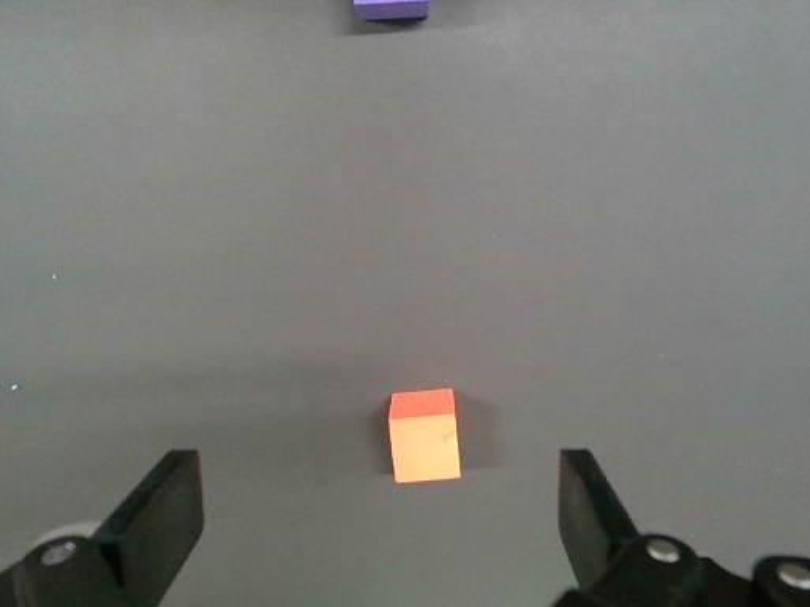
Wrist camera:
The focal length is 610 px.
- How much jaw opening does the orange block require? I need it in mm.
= 60
